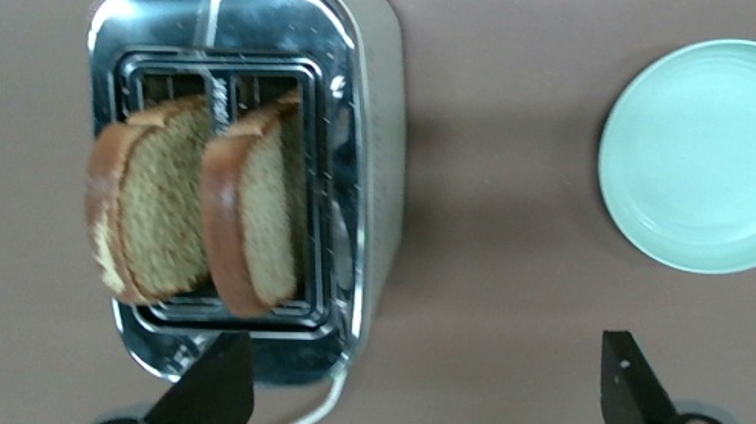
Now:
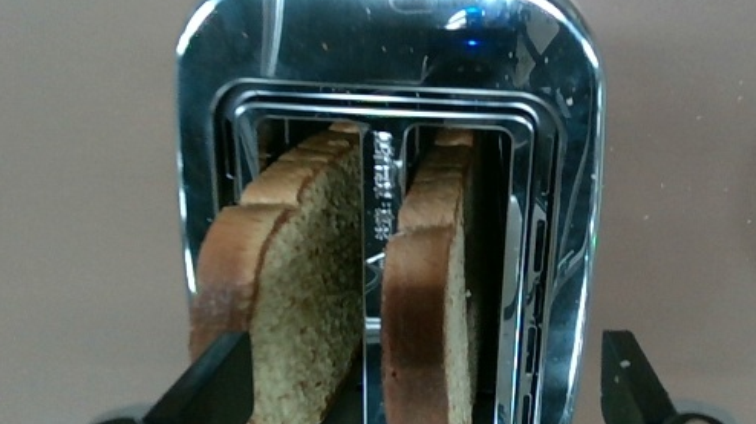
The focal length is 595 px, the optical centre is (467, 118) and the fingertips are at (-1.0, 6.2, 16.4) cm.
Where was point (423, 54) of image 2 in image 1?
[239, 29]
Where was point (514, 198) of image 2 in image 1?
[304, 122]
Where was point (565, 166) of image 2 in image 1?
[334, 98]
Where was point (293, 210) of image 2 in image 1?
[159, 128]
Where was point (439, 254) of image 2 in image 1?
[241, 145]
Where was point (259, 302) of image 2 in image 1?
[130, 177]
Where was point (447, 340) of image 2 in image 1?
[241, 195]
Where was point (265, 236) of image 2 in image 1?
[135, 137]
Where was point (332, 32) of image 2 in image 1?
[184, 17]
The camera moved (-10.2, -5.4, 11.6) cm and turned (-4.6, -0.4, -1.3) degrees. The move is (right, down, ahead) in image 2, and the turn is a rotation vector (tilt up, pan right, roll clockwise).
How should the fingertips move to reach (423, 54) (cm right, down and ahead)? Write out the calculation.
Match in image 1: (239, 29)
Lens distortion: small
With the camera's turn undone = (239, 29) rotated by (4.6, 0.4, 1.3) degrees = (243, -25)
Shift in x = 243 - 423 = -180 px
Pixels from centre = 243 - 467 = -224 px
Depth = (focal length × move right - pixels from centre × move ahead) / shift = (595 × (-10.2) - (-224) × 11.6) / (-180) = (-6069 - (-2598.4)) / (-180) = -3470.6 / (-180) = 19.3 cm
Right of the camera = (x - centre x) × depth / focal length = (423 - 467) × 19.3 / 595 = -1.4 cm
Down from the camera = (y - centre y) × depth / focal length = (54 - 118) × 19.3 / 595 = -2.1 cm
From the fingertips = (right, down, depth) - fingertips = (-1.4, -2.1, 19.3) - (-1.0, 6.2, 16.4) = (-0.4, -8.3, 2.9) cm
Would closing now pinch that exact spot? no
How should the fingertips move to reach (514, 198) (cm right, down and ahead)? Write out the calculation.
Match in image 1: (304, 122)
Lens distortion: small
With the camera's turn undone = (304, 122) rotated by (4.6, 0.4, 1.3) degrees = (308, 71)
Shift in x = 308 - 514 = -206 px
Pixels from centre = 308 - 467 = -159 px
Depth = (focal length × move right - pixels from centre × move ahead) / shift = (595 × (-10.2) - (-159) × 11.6) / (-206) = (-6069 - (-1844.4)) / (-206) = -4224.6 / (-206) = 20.5 cm
Right of the camera = (x - centre x) × depth / focal length = (514 - 467) × 20.5 / 595 = 1.6 cm
Down from the camera = (y - centre y) × depth / focal length = (198 - 118) × 20.5 / 595 = 2.8 cm
From the fingertips = (right, down, depth) - fingertips = (1.6, 2.8, 20.5) - (-1.0, 6.2, 16.4) = (2.6, -3.4, 4.1) cm
Would closing now pinch that exact spot? no
